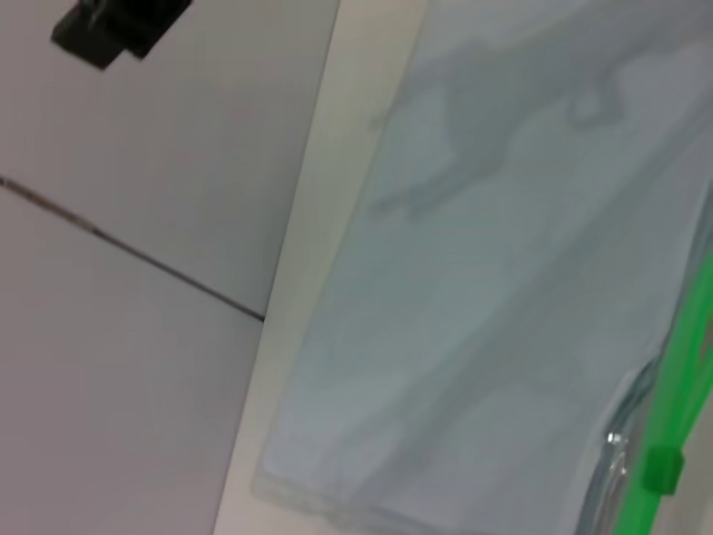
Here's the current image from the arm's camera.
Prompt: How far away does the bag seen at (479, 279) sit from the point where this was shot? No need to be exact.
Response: 300mm.

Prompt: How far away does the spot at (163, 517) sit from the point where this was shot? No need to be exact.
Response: 361mm.

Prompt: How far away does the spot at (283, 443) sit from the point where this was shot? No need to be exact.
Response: 359mm.

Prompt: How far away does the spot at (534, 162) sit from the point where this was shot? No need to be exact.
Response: 300mm.

